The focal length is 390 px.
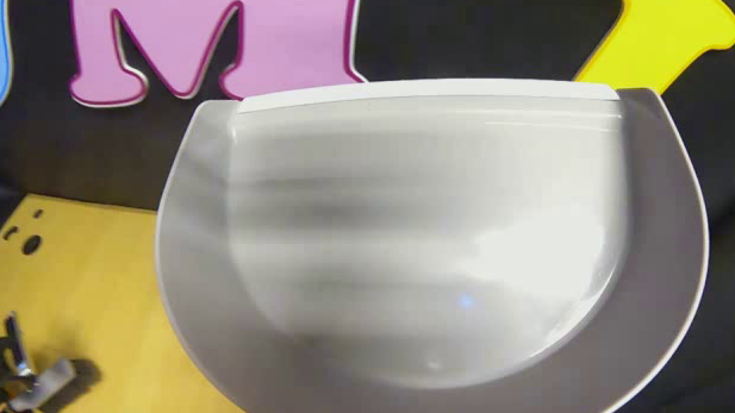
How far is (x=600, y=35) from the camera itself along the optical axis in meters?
0.255

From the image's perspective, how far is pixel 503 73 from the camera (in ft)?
1.042

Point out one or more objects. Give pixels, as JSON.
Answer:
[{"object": "desktop", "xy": [142, 368]}]

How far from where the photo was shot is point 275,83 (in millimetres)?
349

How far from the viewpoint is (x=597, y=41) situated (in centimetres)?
26.2
